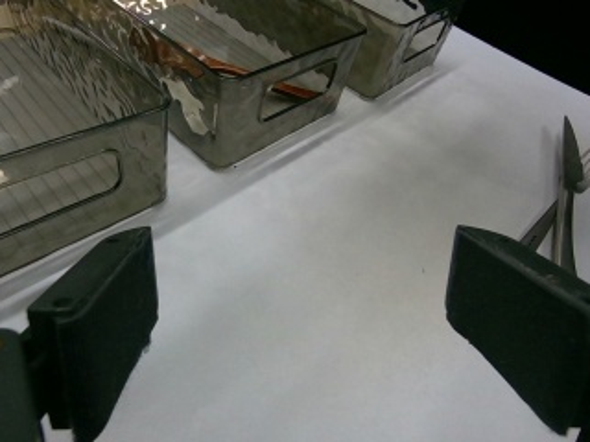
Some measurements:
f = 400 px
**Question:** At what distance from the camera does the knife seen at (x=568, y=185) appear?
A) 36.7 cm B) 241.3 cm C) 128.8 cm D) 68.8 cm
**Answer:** A

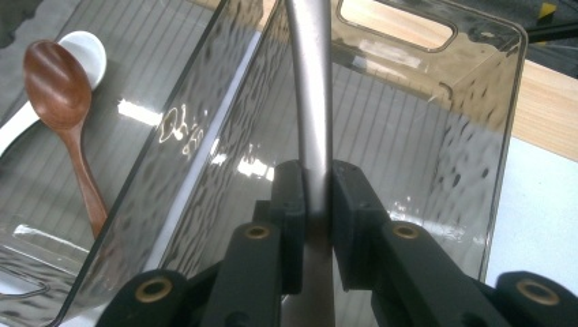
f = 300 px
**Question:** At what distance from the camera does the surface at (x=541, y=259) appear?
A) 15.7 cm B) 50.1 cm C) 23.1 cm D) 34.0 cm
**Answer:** C

